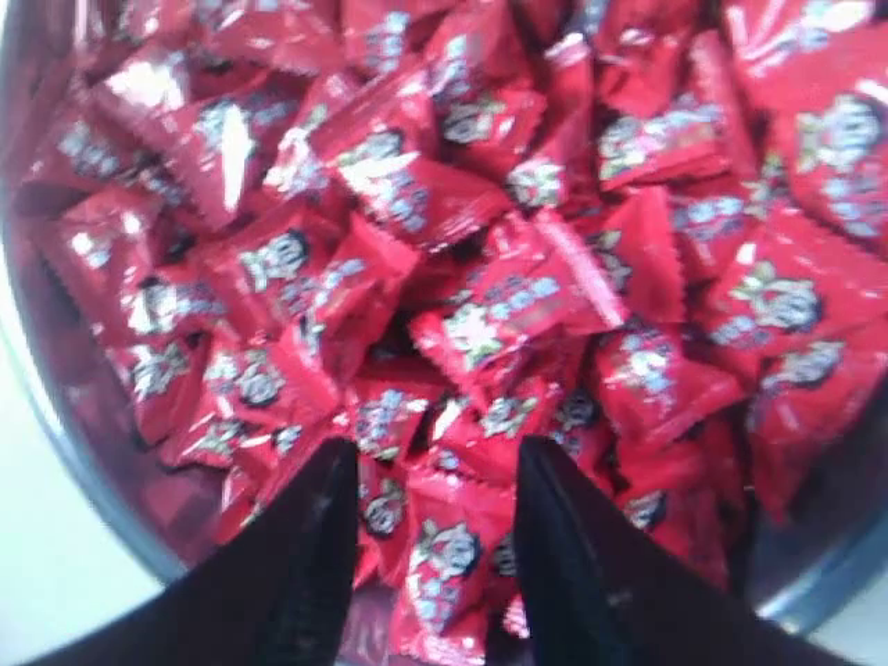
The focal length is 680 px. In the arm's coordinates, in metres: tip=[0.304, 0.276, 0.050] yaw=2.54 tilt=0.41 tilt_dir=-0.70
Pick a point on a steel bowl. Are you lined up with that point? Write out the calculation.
Steel bowl: pixel (802, 568)
Going straight down, the gripper lands at: (500, 403)
Offset right in the picture ≈ 0.062 m
Offset up in the picture ≈ -0.017 m
Picture right, in the arm's axes = (cos(yaw), sin(yaw)) = (cos(2.54), sin(2.54)) = (-0.824, 0.566)
Picture up, in the arm's axes = (-sin(yaw), cos(yaw)) = (-0.566, -0.824)
Move = offset right · picture right + offset up · picture up = 0.062 · (-0.824, 0.566) + (-0.017) · (-0.566, -0.824) = (-0.041, 0.049) m
Target = tip + move = (0.304, 0.276) + (-0.041, 0.049) = (0.263, 0.325) m
Length of the move = √((-0.041)² + 0.049²) = 0.064 m
Lined up (within 0.02 m)? 0.064 ≥ 0.02, so no
